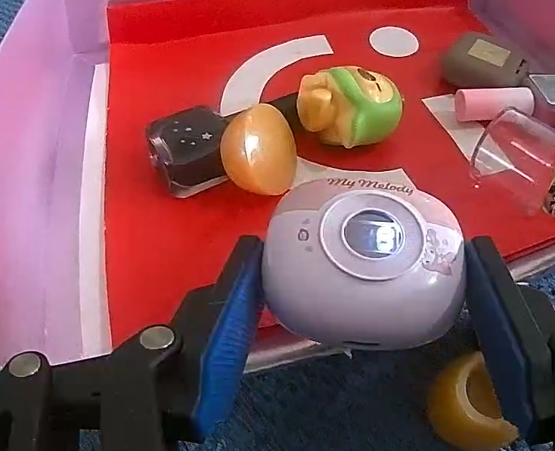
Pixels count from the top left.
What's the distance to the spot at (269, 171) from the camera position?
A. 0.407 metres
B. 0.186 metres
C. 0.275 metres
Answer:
B.
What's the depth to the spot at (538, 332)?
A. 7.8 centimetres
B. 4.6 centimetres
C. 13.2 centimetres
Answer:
A.
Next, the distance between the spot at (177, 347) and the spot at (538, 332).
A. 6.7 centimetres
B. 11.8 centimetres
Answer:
A.
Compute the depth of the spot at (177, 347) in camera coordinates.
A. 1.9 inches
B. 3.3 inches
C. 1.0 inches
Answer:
B.
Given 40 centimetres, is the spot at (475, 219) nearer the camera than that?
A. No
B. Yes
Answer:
B.
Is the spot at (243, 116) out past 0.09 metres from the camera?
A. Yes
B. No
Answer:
A.
